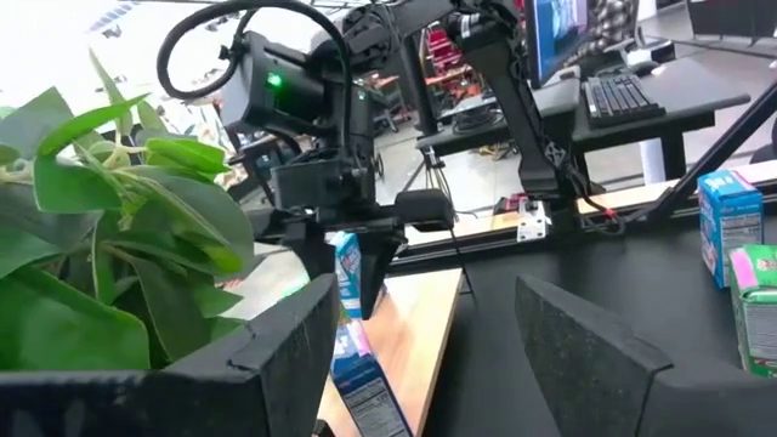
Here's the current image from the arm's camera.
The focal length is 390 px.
The fingertips would draw even with the green box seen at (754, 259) after a forward move of 20.4 centimeters.
The sideways correction needed to align the end effector with the green box is 29.6 centimeters right.
